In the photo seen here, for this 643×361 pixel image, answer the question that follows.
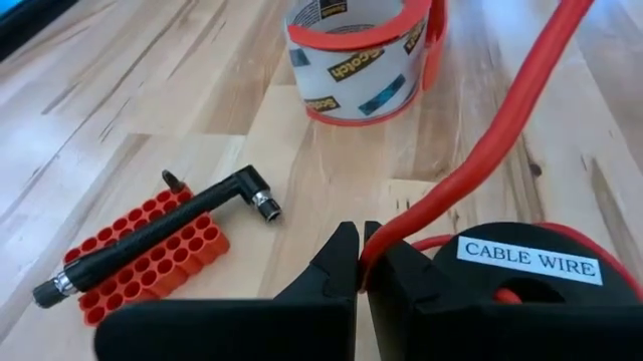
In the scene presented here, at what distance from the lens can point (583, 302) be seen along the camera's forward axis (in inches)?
4.02

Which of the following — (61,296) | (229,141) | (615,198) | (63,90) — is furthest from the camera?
(63,90)

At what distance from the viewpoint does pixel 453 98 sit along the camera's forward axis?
0.213 metres

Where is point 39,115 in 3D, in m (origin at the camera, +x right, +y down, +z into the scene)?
(-0.219, -0.052, 0.248)

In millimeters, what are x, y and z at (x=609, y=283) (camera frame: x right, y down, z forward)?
(93, 33, 105)

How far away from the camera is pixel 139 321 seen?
0.113 feet

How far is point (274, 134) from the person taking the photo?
20.9 cm

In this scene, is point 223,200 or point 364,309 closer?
point 364,309

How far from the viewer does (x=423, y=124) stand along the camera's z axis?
20.2 centimetres

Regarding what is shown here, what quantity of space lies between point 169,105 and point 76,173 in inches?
2.97

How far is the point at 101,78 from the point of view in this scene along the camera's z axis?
271 mm

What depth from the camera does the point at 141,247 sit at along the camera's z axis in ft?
0.484

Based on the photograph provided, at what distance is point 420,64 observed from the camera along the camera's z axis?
0.196m

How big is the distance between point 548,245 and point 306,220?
104 mm

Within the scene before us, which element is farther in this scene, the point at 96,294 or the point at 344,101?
the point at 344,101

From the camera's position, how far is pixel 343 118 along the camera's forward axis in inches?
8.07

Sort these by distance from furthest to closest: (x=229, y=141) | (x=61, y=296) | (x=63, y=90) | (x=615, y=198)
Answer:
(x=63, y=90), (x=229, y=141), (x=615, y=198), (x=61, y=296)

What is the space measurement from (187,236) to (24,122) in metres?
0.197

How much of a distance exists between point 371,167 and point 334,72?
57 mm

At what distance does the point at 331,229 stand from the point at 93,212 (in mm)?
139

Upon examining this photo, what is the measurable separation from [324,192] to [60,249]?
0.146m

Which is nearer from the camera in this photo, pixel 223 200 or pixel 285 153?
pixel 223 200

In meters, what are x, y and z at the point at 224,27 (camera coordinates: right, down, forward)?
(-0.093, -0.146, 0.301)
